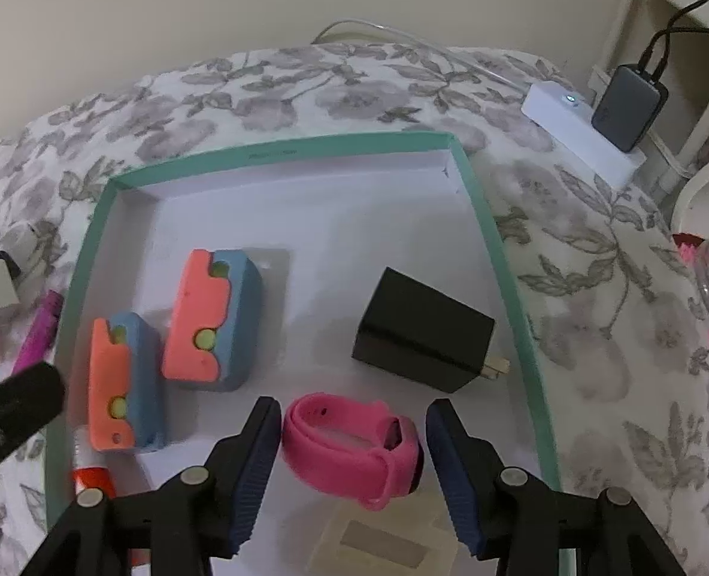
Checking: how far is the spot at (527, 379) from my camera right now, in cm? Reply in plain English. The spot at (527, 379) has a depth from the camera of 14.9 cm.
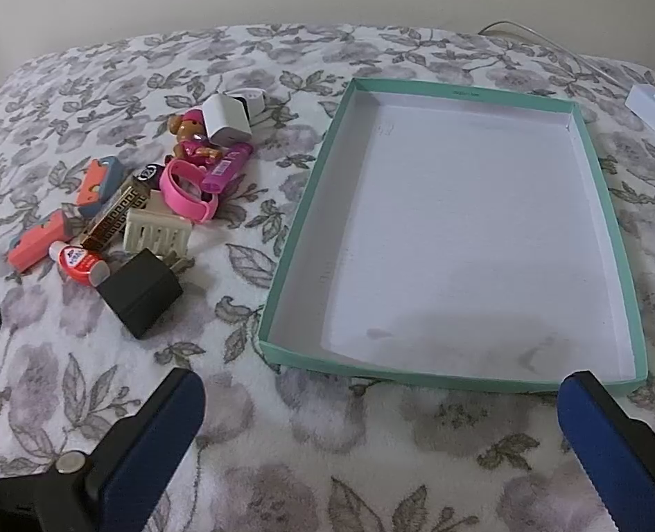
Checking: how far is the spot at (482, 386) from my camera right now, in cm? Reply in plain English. The spot at (482, 386) has a depth from the camera of 22.1 cm.
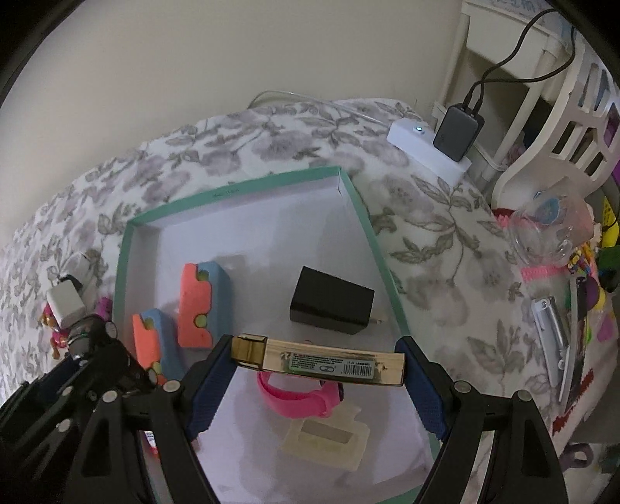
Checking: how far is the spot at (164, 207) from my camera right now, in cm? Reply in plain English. The spot at (164, 207) has a depth from the camera of 19.8 cm.
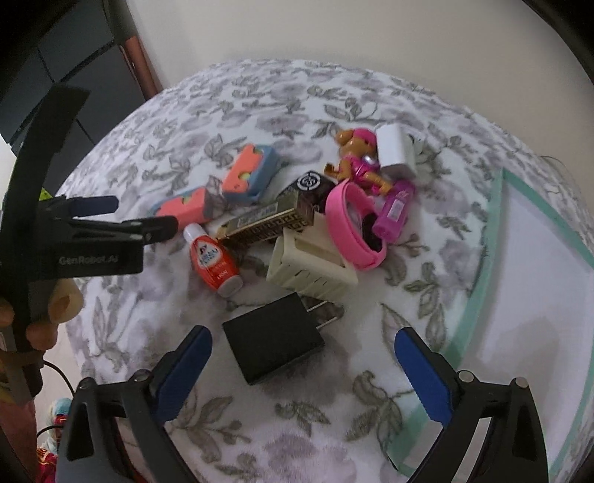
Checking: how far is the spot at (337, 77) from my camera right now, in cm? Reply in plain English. The spot at (337, 77) has a depth from the camera of 32.9 cm.
